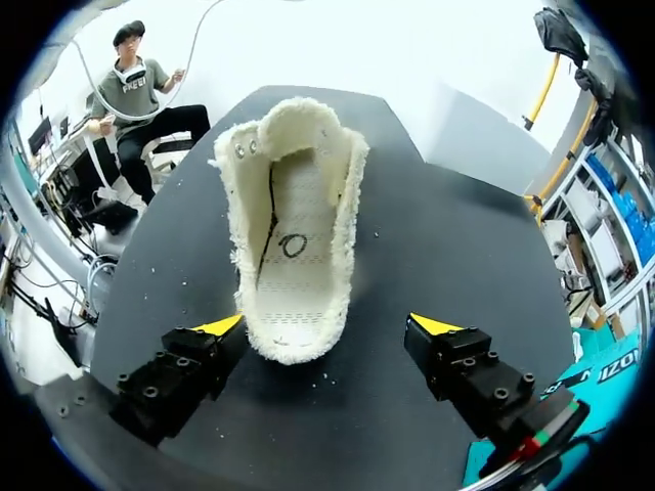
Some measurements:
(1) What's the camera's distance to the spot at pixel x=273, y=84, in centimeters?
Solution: Approximately 116.7 cm.
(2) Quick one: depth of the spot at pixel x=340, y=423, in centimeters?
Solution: Estimated at 11.2 cm.
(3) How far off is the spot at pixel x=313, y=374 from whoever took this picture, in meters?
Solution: Looks like 0.133 m.
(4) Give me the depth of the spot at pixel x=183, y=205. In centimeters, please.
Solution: Depth: 20.3 cm.
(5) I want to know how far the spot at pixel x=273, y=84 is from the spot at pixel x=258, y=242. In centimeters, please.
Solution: That's roughly 153.9 cm.
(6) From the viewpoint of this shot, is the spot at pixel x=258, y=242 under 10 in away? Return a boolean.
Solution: True
